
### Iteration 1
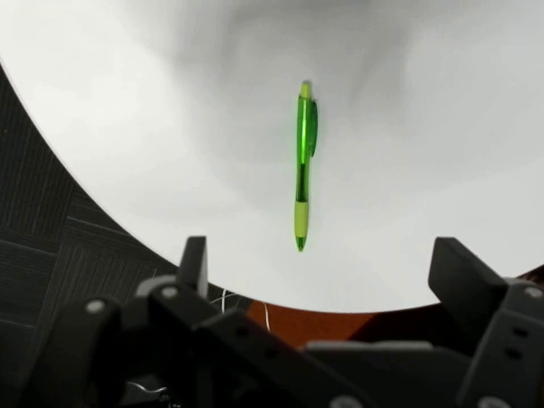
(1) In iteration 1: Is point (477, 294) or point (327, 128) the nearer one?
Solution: point (477, 294)

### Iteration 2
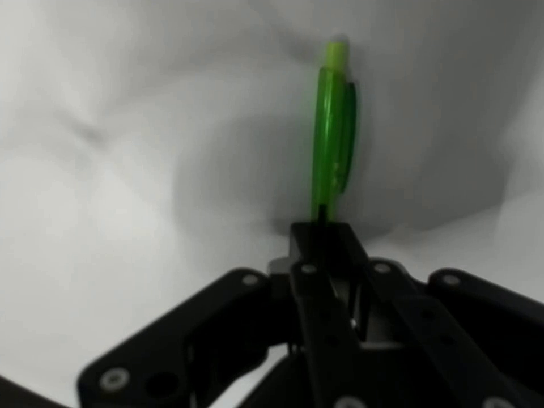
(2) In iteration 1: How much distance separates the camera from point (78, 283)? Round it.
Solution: 45 inches
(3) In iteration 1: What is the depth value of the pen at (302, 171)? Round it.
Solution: 13 inches
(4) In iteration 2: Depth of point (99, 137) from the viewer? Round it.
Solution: 6 inches
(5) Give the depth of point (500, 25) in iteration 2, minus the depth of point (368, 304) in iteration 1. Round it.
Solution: -11 inches
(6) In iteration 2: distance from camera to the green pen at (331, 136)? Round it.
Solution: 6 inches
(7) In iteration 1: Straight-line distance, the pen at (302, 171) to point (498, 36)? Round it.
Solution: 7 inches
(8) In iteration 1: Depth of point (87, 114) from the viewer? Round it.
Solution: 11 inches
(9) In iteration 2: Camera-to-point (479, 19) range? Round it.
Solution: 6 inches
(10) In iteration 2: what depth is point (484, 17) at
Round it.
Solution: 6 inches
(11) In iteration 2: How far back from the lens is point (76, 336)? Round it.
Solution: 7 inches
